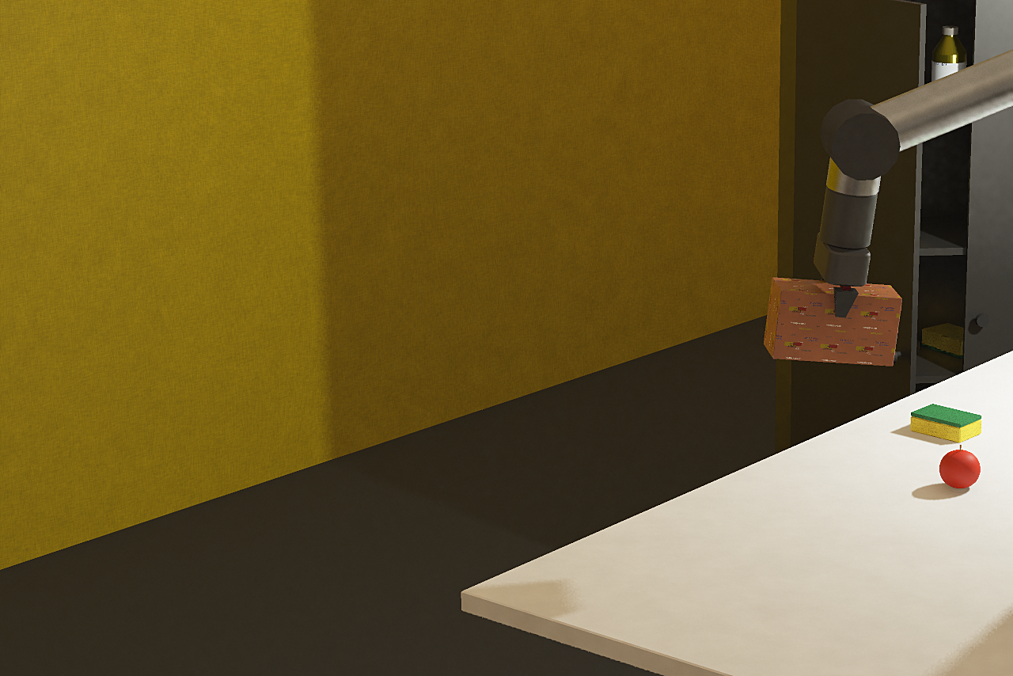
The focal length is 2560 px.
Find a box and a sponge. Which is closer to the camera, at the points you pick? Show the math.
Box: pixel (826, 334), depth ≈ 357.5 cm
Sponge: pixel (946, 423), depth ≈ 399.6 cm
Comparison: 357.5 < 399.6
Closer: box
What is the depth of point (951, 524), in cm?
364.5
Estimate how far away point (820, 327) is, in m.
3.57
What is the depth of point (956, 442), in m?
3.99
